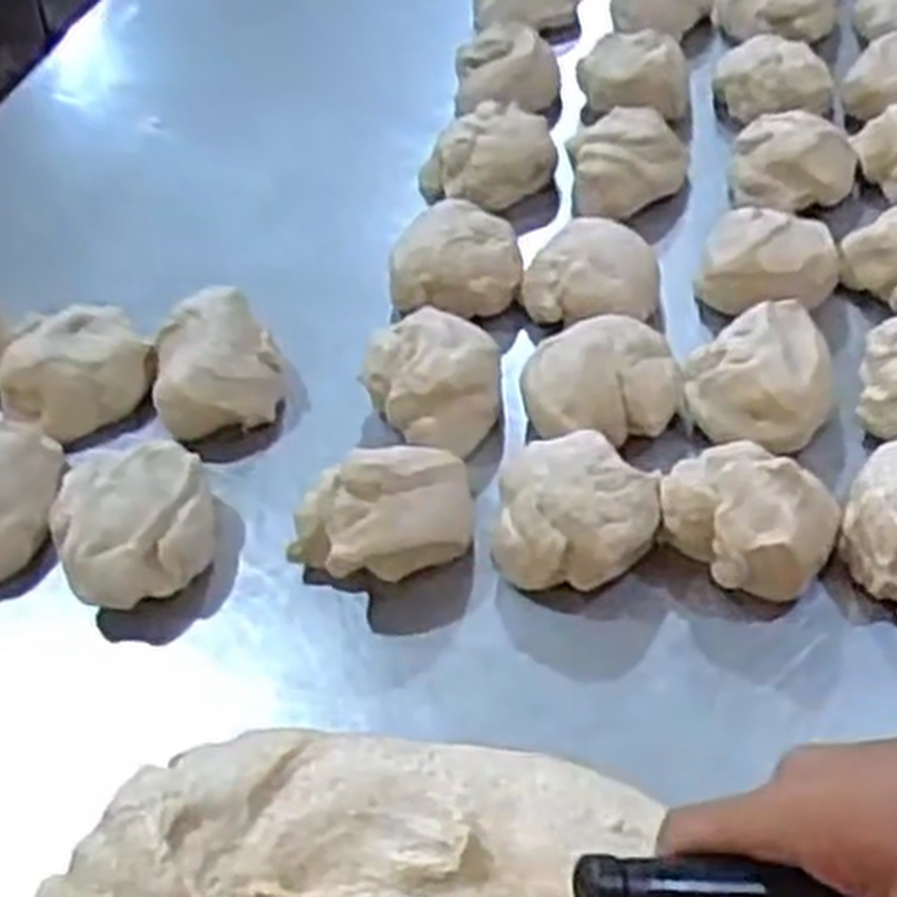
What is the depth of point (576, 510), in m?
0.70
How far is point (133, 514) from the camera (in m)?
0.71
